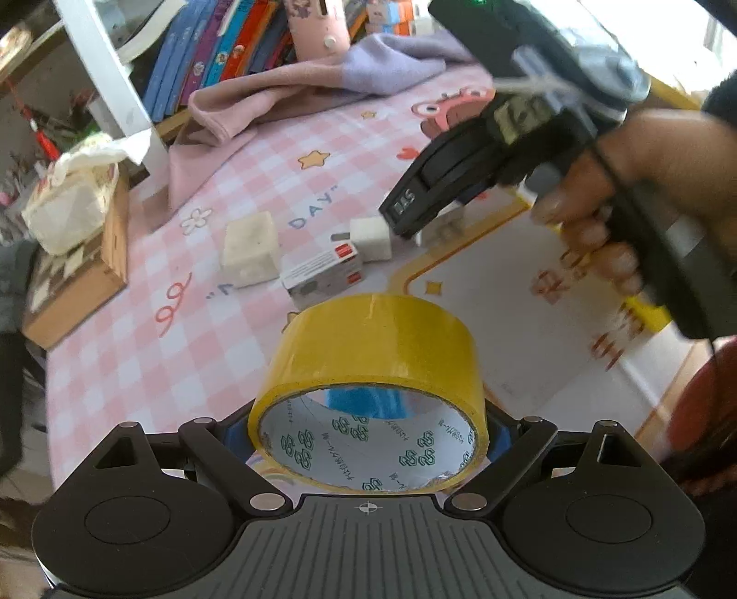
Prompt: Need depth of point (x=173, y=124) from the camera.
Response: 39 centimetres

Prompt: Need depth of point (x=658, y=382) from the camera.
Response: 18 centimetres

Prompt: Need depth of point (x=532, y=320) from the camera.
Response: 22 centimetres

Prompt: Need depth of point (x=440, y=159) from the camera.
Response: 12 centimetres

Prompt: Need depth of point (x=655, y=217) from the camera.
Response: 9 centimetres

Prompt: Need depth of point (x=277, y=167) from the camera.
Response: 34 centimetres

